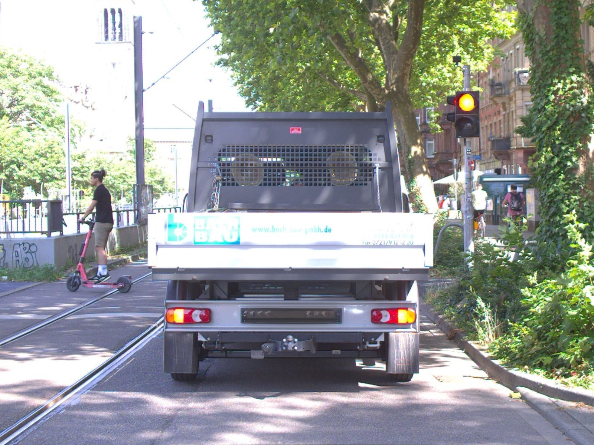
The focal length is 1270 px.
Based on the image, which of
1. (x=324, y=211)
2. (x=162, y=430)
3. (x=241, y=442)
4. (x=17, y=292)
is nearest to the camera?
(x=241, y=442)

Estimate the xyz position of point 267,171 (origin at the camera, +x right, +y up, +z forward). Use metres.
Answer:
(-0.27, 0.47, 11.68)

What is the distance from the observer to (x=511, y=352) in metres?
11.0

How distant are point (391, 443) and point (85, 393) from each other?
3084 millimetres

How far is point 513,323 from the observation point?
13.0m

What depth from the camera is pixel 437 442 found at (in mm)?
7955

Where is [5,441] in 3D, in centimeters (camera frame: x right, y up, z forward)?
(-184, -138, 806)

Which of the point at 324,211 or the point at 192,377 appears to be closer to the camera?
the point at 192,377

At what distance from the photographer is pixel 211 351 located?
9.73 metres

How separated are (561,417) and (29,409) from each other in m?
3.79

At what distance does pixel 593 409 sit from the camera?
8.81 meters

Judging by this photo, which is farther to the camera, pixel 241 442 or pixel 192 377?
pixel 192 377

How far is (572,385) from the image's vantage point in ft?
30.7

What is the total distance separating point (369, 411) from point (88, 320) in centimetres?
746

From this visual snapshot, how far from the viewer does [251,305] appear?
412 inches

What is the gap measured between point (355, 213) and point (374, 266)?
1966mm

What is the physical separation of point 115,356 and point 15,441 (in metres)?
4.07

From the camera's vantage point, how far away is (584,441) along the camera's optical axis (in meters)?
7.89

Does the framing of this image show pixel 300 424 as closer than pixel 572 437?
No

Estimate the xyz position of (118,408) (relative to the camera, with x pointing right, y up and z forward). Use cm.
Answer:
(-129, -134, 923)

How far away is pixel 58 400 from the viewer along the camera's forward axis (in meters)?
9.58

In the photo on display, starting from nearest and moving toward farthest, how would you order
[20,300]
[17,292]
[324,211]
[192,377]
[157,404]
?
[157,404]
[192,377]
[324,211]
[20,300]
[17,292]

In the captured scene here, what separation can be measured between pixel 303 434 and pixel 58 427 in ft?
5.47
